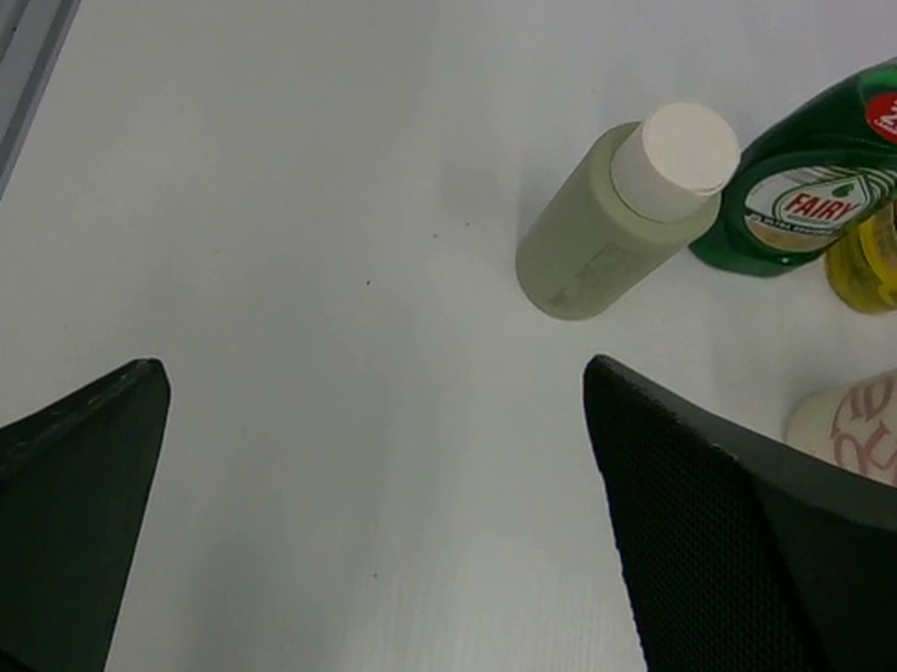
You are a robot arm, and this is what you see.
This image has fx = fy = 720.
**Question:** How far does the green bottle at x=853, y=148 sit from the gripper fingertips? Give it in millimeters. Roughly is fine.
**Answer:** 331 millimeters

